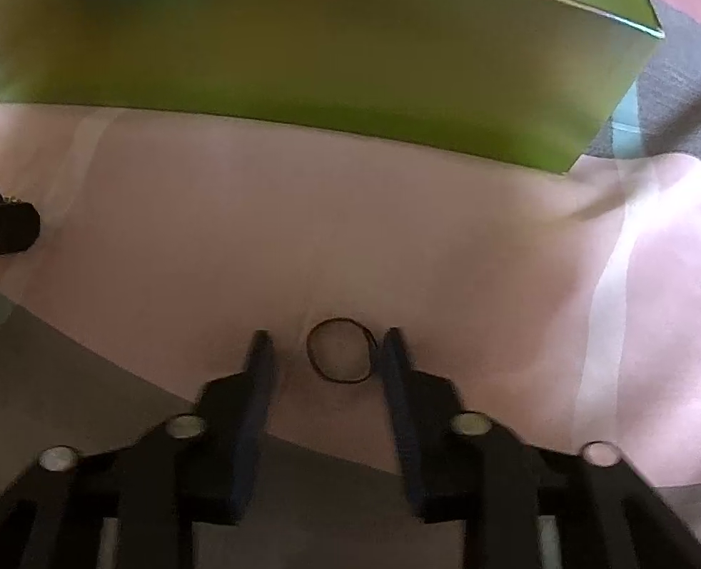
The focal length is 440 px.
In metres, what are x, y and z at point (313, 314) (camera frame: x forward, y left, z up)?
(0.133, 0.011, -0.009)

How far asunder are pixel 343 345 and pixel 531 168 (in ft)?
0.304

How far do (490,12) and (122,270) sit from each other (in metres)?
0.137

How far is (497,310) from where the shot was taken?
0.439 feet

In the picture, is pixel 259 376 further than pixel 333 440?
No

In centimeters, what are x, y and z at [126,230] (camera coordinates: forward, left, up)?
(14.0, 7.9, 1.7)

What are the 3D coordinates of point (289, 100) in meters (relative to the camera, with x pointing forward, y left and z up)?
(0.139, 0.021, 0.062)

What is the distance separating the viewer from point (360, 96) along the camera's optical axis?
131 mm

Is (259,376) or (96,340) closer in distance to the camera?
(259,376)

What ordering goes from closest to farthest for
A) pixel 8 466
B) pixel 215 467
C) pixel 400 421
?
pixel 215 467 < pixel 400 421 < pixel 8 466

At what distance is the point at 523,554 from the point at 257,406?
0.062m

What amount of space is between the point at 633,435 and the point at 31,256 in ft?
0.742

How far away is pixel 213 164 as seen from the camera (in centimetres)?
14.8

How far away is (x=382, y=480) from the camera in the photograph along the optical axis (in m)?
0.119

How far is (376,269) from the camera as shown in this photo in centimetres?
13.8

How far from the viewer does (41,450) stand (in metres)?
0.116

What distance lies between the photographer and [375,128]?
146 mm

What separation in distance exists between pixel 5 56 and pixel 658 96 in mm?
303

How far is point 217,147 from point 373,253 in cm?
6.9

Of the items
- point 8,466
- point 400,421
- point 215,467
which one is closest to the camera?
point 215,467

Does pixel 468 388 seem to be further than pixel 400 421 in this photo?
Yes

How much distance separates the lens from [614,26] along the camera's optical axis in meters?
0.082

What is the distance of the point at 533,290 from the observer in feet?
0.444
